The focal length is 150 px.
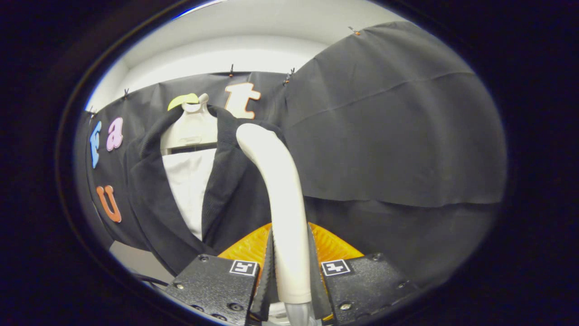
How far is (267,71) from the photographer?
0.742 m

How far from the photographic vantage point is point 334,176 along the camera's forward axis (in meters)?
0.501

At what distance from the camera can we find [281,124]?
0.840 m

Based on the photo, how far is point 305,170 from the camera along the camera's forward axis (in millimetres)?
652

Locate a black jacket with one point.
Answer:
[149, 190]

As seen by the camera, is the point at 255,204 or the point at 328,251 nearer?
the point at 328,251

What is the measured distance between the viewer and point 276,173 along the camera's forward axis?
0.117 meters

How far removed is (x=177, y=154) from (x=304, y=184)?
0.537 meters

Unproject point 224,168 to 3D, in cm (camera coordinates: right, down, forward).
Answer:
(-11.7, 0.5, 22.7)

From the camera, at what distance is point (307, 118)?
24.31 inches

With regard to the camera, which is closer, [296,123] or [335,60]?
[335,60]

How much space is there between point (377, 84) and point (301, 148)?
45.8 cm

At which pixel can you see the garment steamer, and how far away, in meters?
(282, 190), 0.113 meters

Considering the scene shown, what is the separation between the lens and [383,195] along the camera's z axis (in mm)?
354

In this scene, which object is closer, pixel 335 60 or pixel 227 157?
pixel 227 157

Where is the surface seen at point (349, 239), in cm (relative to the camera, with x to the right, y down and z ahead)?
(22.2, 33.4, 47.2)

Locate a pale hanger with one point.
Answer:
(192,127)

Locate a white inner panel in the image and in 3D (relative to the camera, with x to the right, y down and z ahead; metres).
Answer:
[192,185], at (-0.181, 0.041, 0.212)

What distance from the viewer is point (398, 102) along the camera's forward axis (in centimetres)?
28.0

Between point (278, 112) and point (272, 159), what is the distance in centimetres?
80.5

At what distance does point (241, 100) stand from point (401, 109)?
763 millimetres
